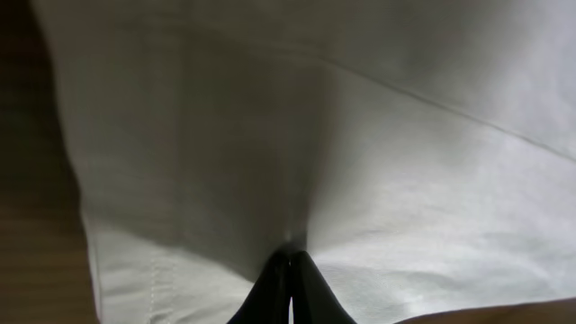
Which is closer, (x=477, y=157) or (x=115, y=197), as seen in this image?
(x=115, y=197)

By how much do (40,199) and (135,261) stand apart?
27 mm

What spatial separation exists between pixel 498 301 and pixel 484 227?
0.244 ft

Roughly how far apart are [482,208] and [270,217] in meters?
0.077

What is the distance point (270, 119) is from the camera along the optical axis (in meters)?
0.067

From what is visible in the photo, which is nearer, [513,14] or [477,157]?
[513,14]

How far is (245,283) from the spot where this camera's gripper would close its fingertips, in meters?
0.015

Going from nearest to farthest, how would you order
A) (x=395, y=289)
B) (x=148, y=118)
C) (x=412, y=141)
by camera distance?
(x=148, y=118), (x=412, y=141), (x=395, y=289)

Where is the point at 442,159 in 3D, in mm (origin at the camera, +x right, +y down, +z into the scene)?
(45, -1, 87)

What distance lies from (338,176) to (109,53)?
0.059m

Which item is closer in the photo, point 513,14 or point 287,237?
point 513,14

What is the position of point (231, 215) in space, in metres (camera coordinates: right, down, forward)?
(-0.016, 0.014, 0.079)

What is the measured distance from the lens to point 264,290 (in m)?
0.066

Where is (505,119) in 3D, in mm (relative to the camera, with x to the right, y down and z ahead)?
(62, -13, 84)

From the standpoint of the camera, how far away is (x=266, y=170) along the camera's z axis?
0.243ft

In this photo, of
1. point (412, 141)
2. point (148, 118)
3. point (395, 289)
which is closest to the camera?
point (148, 118)

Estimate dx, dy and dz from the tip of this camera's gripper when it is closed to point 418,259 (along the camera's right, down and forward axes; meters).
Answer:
(0.049, 0.003, 0.014)

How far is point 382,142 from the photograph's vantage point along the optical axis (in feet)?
0.257

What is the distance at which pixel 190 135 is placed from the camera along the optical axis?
0.064 metres

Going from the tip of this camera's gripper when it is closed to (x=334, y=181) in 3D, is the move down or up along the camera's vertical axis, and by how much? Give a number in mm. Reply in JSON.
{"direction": "up", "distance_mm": 29}

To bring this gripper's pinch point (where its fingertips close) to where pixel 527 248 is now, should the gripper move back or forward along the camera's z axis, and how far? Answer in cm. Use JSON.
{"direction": "forward", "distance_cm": 3.3}

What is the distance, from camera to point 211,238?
8.2 cm

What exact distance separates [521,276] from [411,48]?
14.2cm

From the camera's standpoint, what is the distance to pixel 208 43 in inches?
2.18

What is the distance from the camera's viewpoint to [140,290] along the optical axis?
8.5 centimetres

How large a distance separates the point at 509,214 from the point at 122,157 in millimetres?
130

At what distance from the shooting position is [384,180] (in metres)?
0.086
